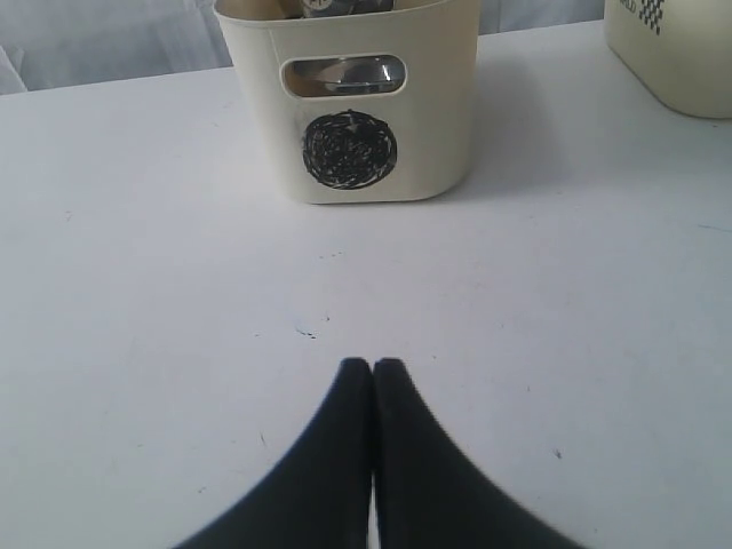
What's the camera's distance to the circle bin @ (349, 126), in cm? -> about 37.8 cm
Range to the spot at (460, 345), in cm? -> about 31.1 cm
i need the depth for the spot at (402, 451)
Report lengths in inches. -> about 3.2 in
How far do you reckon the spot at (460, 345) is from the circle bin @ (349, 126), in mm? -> about 164 mm
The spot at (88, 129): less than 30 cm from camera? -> no
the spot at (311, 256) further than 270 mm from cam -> yes
